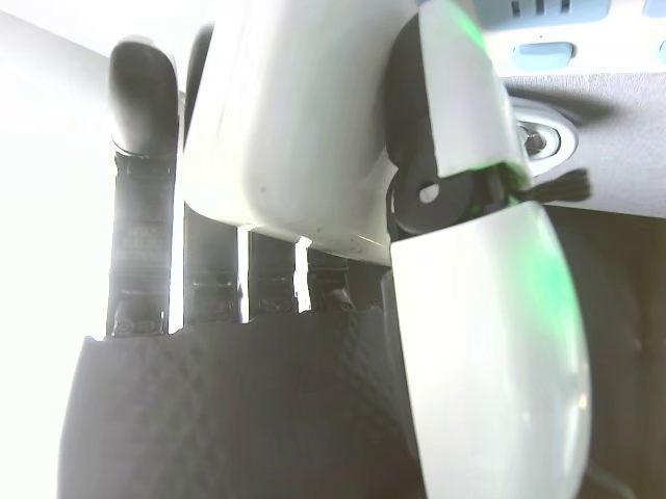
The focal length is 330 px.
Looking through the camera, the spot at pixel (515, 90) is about 197 millimeters away.
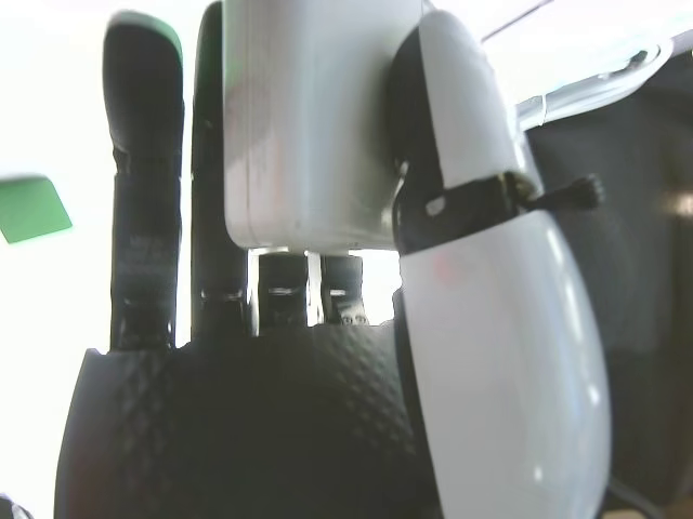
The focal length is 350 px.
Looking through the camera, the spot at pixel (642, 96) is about 516 millimeters away.
